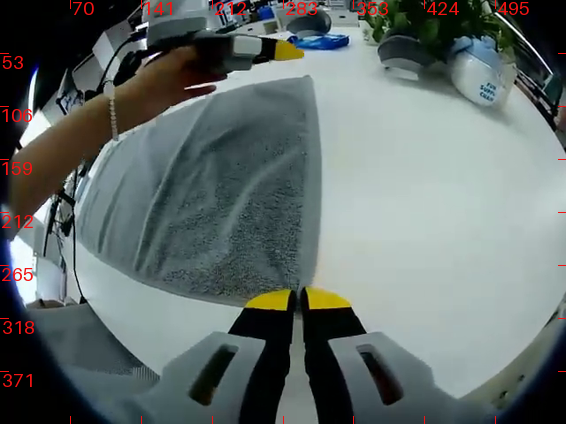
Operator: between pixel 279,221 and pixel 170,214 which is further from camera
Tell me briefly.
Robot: Pixel 170,214 is more distant.
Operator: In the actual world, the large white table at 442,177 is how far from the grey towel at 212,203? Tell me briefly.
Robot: Close to 0.230 metres.
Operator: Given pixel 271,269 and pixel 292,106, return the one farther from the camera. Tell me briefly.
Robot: The more distant is pixel 292,106.
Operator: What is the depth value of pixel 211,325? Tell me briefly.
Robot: It's roughly 0.119 metres from the lens.
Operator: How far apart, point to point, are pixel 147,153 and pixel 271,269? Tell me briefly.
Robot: The distance is about 0.327 metres.
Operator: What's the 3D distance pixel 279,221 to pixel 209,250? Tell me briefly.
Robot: About 0.068 metres.
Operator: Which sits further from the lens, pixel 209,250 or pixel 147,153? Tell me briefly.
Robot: That's pixel 147,153.
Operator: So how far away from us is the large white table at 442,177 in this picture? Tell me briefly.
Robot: The depth is 0.139 metres.
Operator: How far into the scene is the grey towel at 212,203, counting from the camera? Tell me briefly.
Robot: I'd estimate 0.171 metres.
